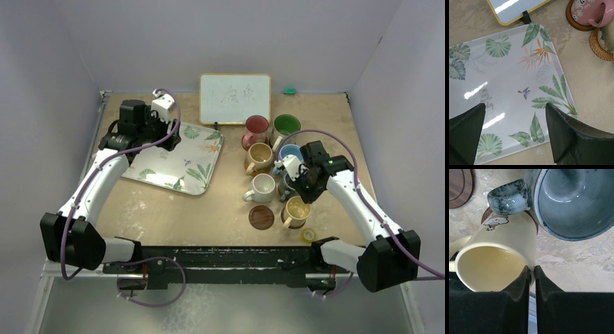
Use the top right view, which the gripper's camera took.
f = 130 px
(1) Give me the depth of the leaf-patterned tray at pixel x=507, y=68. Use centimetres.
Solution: roughly 35.7 cm
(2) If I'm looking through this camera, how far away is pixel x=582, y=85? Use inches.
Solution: roughly 14.7 in
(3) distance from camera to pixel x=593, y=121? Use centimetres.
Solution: roughly 36.1 cm
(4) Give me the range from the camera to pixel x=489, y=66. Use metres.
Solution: roughly 0.353 m
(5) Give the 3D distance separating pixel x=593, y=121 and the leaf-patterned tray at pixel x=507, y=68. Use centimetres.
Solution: roughly 26.6 cm
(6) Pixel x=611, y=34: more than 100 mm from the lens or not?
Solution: yes
